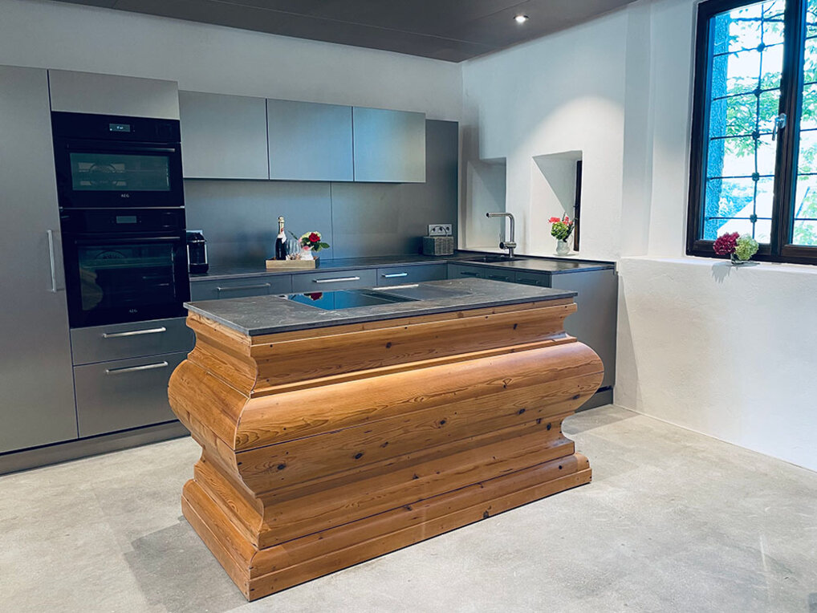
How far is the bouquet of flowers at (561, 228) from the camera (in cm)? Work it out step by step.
Opposite edges: (549, 223), (574, 223)
Physical size ≈ 17.9 cm
Size in the image = 574 - 549 = 25 px
Focal length ≈ 630 px
Distance from the camera = focal length · physical size / size in the image = 630 · 17.9 / 25 = 451.1 cm
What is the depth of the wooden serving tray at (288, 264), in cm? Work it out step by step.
Opposite edges: (265, 265), (318, 263)
Physical size ≈ 34.1 cm
Size in the image = √((318 - 265)² + (265 - 263)²) = 53 px
Distance from the camera = focal length · physical size / size in the image = 630 · 34.1 / 53 = 405.3 cm
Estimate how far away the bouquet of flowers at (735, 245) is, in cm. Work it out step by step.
Opposite edges: (712, 247), (758, 247)
Physical size ≈ 25.2 cm
Size in the image = 758 - 712 = 46 px
Distance from the camera = focal length · physical size / size in the image = 630 · 25.2 / 46 = 345.1 cm
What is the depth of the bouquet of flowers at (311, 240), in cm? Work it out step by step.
Opposite edges: (298, 244), (329, 245)
Physical size ≈ 20.8 cm
Size in the image = √((329 - 298)² + (245 - 244)²) = 31 px
Distance from the camera = focal length · physical size / size in the image = 630 · 20.8 / 31 = 422.7 cm
